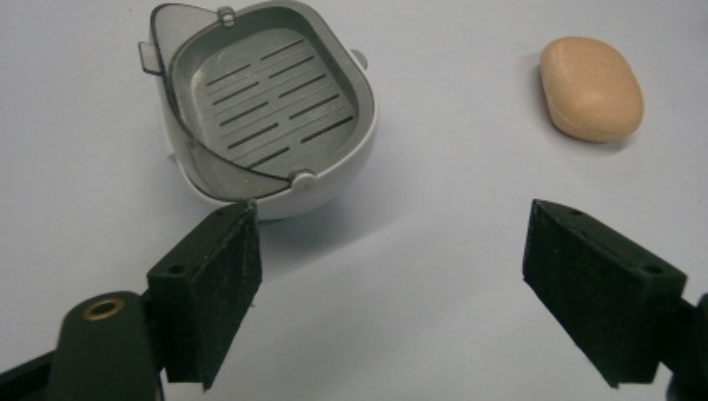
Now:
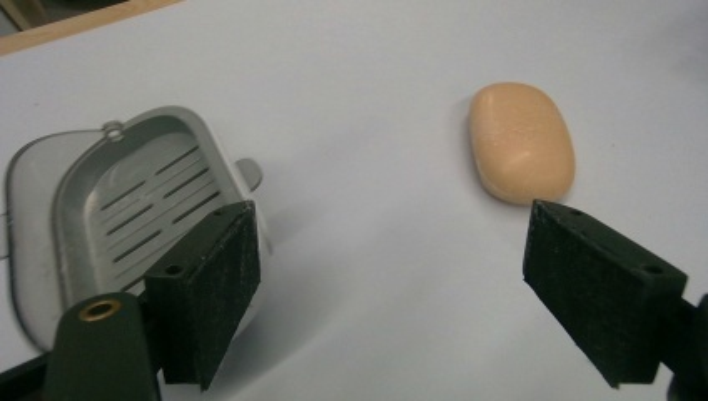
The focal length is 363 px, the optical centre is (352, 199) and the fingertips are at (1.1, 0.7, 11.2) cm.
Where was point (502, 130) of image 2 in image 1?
[577, 70]
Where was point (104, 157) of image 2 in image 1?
[212, 41]
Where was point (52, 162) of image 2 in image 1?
[174, 31]
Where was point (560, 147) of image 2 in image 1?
[631, 90]
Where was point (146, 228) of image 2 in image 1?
[252, 99]
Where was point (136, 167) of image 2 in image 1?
[241, 53]
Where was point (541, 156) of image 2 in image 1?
[613, 95]
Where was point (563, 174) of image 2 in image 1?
[633, 113]
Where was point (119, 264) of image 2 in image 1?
[226, 127]
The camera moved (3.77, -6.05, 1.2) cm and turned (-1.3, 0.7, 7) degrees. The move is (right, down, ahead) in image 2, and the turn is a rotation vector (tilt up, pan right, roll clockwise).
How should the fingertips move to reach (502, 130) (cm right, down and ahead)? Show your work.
Match in image 1: (577, 70)
Lens distortion: small
With the camera's turn undone = (577, 70) rotated by (1.3, -0.7, -7) degrees = (555, 35)
Disparity in y = 35 - 130 = -95 px
Pixels from centre = 35 - 199 = -164 px
Depth = (focal length · move down - pixels from centre · move ahead) / disparity = (363 · (-6.05) - (-164) · 1.2) / (-95) = (-2196.15 - (-196.8)) / (-95) = -1999.35 / (-95) = 21.0 cm
Right of the camera = (x - centre x) · depth / focal length = (502 - 352) · 21.0 / 363 = 8.7 cm
Down from the camera = (y - centre y) · depth / focal length = (130 - 199) · 21.0 / 363 = -4.0 cm
Offset = (right, down, depth) - fingertips = (8.7, -4.0, 21.0) - (1.1, 0.7, 11.2) = (7.6, -4.7, 9.8) cm
Between the fingers? no
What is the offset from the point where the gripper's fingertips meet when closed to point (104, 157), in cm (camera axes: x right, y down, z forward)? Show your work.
Match in image 1: (212, 41)
Lens distortion: small
With the camera's turn undone = (212, 41) rotated by (1.3, -0.7, -7) degrees = (186, 49)
Disparity in y = 49 - 157 = -108 px
Pixels from centre = 49 - 199 = -150 px
Depth = (focal length · move down - pixels from centre · move ahead) / disparity = (363 · (-6.05) - (-150) · 1.2) / (-108) = (-2196.15 - (-180)) / (-108) = -2016.15 / (-108) = 18.7 cm
Right of the camera = (x - centre x) · depth / focal length = (104 - 352) · 18.7 / 363 = -12.8 cm
Down from the camera = (y - centre y) · depth / focal length = (157 - 199) · 18.7 / 363 = -2.2 cm
Offset = (right, down, depth) - fingertips = (-12.8, -2.2, 18.7) - (1.1, 0.7, 11.2) = (-13.9, -2.9, 7.5) cm
Between the fingers? no
